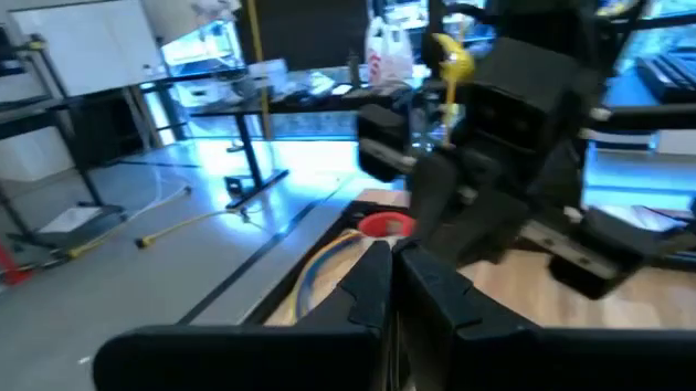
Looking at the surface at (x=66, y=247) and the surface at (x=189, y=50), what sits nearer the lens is the surface at (x=66, y=247).
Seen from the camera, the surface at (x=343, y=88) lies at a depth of 2.17 meters.
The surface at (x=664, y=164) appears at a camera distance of 2.45 meters.
